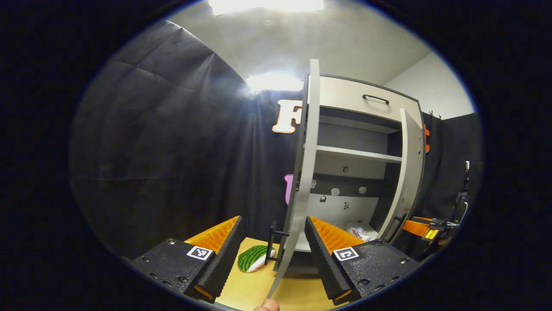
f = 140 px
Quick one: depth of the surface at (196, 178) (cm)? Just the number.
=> 53.8
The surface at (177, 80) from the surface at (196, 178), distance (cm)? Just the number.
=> 47.6
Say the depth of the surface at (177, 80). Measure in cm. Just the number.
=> 32.5
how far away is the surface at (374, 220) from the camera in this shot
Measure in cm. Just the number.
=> 54.6
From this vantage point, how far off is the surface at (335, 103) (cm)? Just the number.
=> 40.3
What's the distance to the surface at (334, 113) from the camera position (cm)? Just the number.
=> 45.3
